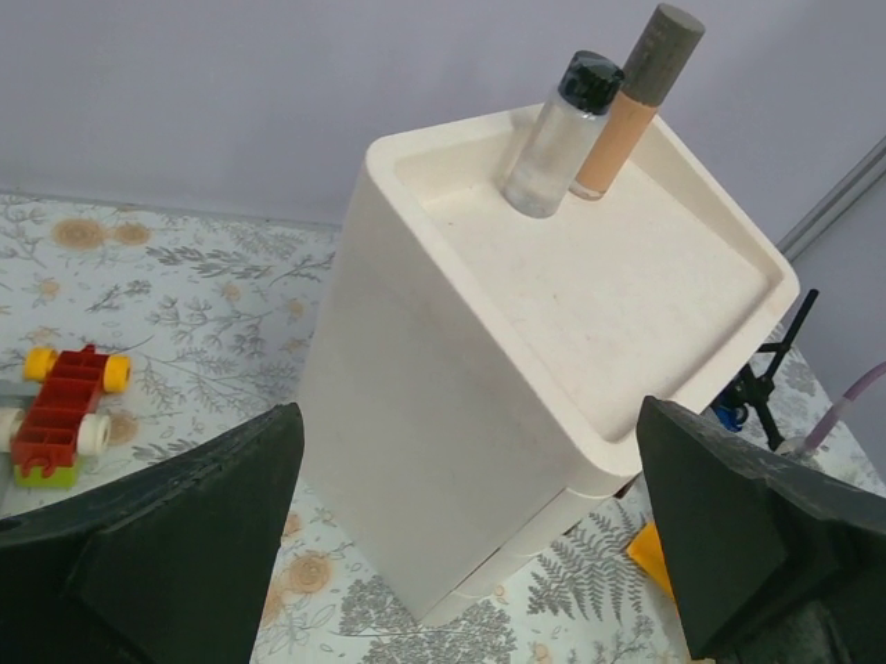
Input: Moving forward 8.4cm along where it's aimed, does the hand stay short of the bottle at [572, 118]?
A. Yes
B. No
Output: A.
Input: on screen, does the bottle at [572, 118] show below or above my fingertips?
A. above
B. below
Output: A.
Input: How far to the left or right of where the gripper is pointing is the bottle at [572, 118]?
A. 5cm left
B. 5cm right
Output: B.
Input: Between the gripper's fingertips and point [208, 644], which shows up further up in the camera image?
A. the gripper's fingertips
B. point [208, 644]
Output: A.
